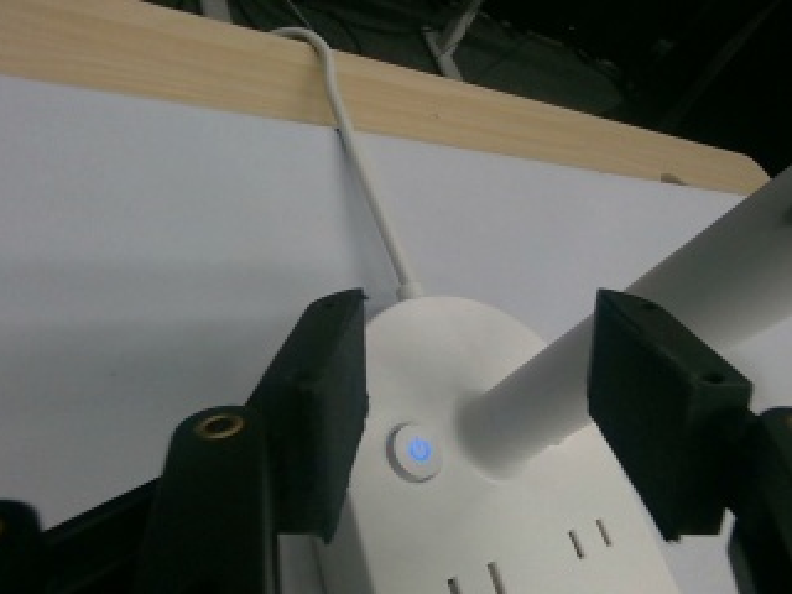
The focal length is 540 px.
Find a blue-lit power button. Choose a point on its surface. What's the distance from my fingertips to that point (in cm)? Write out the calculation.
Where the fingertips would meet: at (476, 333), depth ≈ 11.4 cm
Blue-lit power button: at (412, 451), depth ≈ 14.3 cm
Ahead = object depth - fingertip depth = 14.3 - 11.4 = 2.9 cm
Right of the fingertips ≈ -1.5 cm
Down from the fingertips ≈ 3.4 cm
Distance = √(ahead² + right² + down²) = √(2.9² + (-1.5)² + 3.4²) = 4.7 cm
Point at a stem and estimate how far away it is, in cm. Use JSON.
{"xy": [538, 402], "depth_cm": 13.3}
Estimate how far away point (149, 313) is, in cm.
16.2
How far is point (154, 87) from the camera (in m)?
0.24
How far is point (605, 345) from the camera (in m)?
0.09
